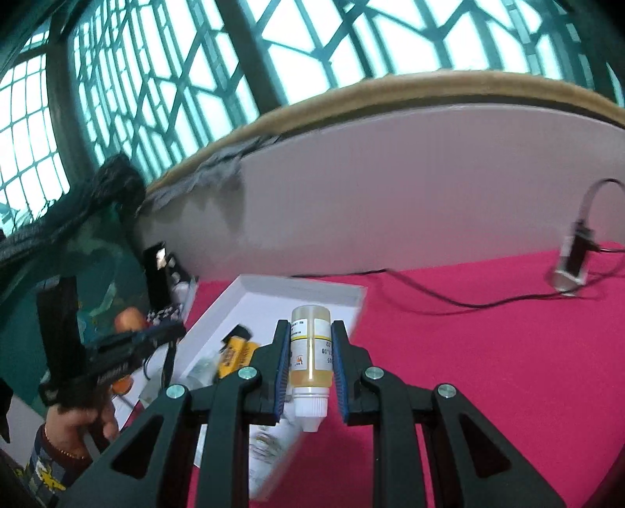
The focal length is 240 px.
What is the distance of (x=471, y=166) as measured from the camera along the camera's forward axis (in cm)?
26.1

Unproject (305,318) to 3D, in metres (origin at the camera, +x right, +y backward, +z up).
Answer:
(-0.002, -0.112, -0.026)

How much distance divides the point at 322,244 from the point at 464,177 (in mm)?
255

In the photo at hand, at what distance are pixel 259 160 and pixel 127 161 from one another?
386 millimetres

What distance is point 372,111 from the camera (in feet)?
0.970

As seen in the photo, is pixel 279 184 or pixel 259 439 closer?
pixel 259 439

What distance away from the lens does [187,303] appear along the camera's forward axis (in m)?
0.494

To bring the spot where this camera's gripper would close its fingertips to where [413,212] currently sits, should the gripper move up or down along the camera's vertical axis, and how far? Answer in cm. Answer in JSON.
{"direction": "up", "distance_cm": 11.3}

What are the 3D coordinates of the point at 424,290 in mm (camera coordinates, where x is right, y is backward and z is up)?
(172, -334, -41)

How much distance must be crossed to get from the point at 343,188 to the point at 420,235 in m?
0.140

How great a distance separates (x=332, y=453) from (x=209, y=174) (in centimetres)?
44.9

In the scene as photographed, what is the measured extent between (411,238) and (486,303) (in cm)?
15.6

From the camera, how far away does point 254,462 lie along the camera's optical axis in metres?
0.194

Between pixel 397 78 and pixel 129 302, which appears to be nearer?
pixel 397 78

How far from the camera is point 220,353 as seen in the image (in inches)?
12.63

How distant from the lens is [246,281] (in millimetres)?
447

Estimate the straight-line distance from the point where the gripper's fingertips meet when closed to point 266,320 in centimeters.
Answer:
27.6

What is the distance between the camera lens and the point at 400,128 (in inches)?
10.52

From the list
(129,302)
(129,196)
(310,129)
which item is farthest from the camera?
(129,302)

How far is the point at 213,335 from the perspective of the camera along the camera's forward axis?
392 millimetres

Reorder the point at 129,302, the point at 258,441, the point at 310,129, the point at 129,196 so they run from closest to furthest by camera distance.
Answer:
1. the point at 258,441
2. the point at 310,129
3. the point at 129,196
4. the point at 129,302

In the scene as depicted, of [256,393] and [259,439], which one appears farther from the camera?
[259,439]

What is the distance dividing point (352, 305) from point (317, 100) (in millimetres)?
317

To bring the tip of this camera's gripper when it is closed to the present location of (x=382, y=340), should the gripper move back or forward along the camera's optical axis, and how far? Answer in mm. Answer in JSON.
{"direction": "forward", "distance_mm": 162}

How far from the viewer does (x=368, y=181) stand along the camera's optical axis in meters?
0.324

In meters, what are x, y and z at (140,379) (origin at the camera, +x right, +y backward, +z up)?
(-0.327, -0.338, -0.224)

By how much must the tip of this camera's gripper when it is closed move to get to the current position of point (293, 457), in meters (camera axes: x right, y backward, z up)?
(-0.019, -0.065, -0.168)
